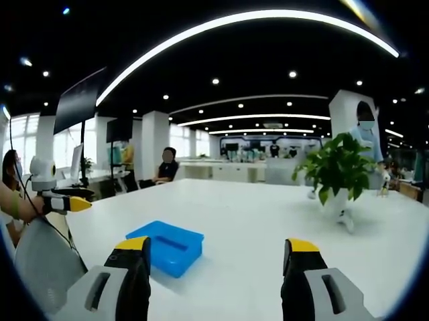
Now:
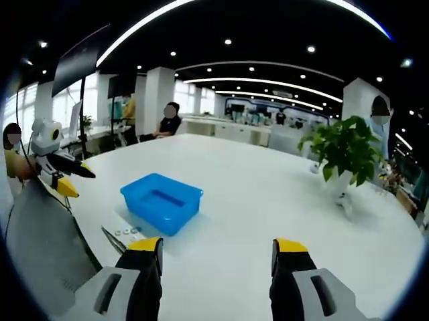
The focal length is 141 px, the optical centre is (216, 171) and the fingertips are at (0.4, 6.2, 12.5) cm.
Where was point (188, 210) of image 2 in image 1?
[192, 254]
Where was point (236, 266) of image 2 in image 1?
[240, 300]
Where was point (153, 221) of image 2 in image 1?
[159, 264]
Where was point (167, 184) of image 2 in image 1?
[170, 230]
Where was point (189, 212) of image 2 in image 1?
[192, 255]
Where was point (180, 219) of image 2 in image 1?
[184, 262]
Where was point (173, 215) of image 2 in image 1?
[178, 259]
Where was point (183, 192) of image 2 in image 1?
[185, 237]
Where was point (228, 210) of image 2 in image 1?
[229, 250]
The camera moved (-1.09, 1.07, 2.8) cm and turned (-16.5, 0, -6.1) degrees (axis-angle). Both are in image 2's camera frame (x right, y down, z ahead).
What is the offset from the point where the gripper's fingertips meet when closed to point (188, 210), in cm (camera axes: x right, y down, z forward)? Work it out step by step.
In image 1: (192, 254)
Lens distortion: too large to triangulate
Depth ≈ 27.6 cm
Right of the camera ≈ -5.6 cm
Down from the camera ≈ 8.1 cm
Offset = (right, down, depth) - fingertips = (-5.6, 8.1, 27.6) - (0.4, 6.2, 12.5) = (-6.0, 1.9, 15.1) cm
Between the fingers? no
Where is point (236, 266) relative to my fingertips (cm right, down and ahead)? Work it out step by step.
In image 1: (240, 300)
Lens distortion: too large to triangulate
Depth ≈ 20.0 cm
Right of the camera ≈ 3.4 cm
Down from the camera ≈ 16.3 cm
Offset = (right, down, depth) - fingertips = (3.4, 16.3, 20.0) - (0.4, 6.2, 12.5) = (3.0, 10.1, 7.5) cm
Between the fingers? no
